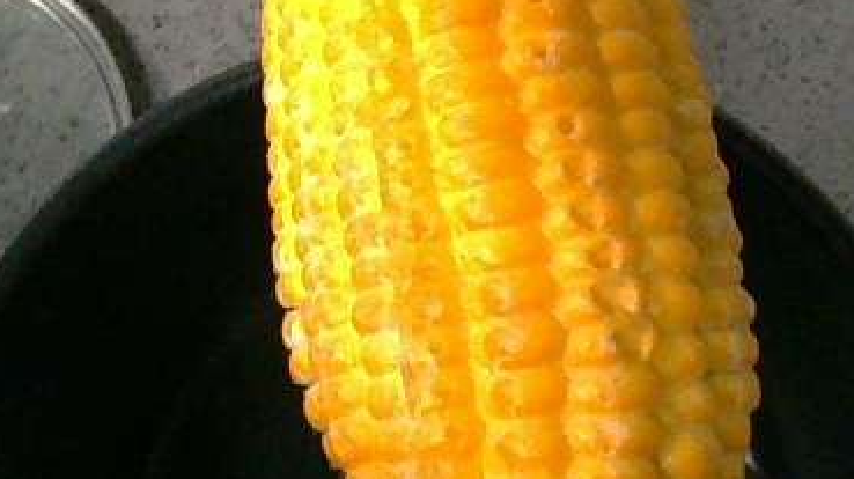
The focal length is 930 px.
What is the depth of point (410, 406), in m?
0.08
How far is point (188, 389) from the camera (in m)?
0.22
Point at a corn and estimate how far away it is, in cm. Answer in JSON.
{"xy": [505, 251], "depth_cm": 7.7}
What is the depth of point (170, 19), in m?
0.27
